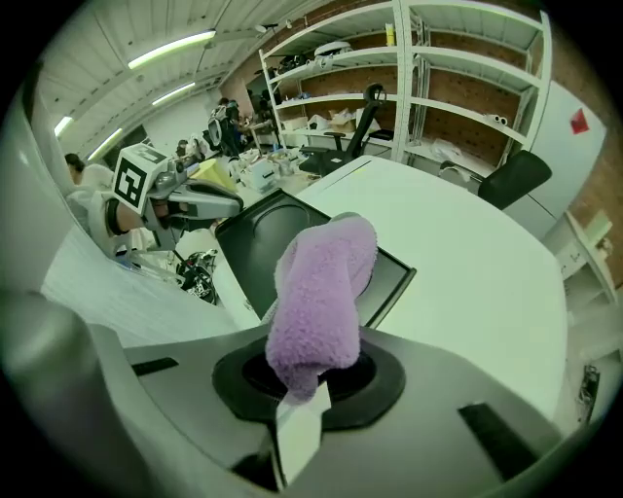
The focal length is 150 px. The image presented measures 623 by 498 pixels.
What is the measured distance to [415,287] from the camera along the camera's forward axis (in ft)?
0.65

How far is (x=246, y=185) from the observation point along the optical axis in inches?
84.99

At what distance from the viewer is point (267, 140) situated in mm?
3413

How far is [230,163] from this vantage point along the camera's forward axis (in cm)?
216.4

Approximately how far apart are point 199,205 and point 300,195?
258 millimetres

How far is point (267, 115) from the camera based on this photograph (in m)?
2.50

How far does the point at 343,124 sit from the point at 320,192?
1533 mm

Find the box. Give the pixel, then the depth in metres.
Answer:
(281, 243), 0.187 metres

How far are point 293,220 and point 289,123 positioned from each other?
8.396 feet

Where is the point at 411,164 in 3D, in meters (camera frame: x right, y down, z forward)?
(1.223, -1.030, 1.501)

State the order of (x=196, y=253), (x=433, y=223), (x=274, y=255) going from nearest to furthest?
(x=274, y=255) → (x=433, y=223) → (x=196, y=253)

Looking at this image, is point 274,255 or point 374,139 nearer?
point 274,255

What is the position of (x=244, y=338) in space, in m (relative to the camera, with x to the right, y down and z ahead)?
(-0.039, 0.052, 0.070)

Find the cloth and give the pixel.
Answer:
(321, 297)

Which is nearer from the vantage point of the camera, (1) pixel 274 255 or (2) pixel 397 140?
(1) pixel 274 255

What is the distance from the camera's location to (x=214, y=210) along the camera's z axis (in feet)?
0.59

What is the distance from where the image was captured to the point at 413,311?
177mm

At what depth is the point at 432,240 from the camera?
0.24 meters

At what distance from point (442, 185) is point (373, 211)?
273mm
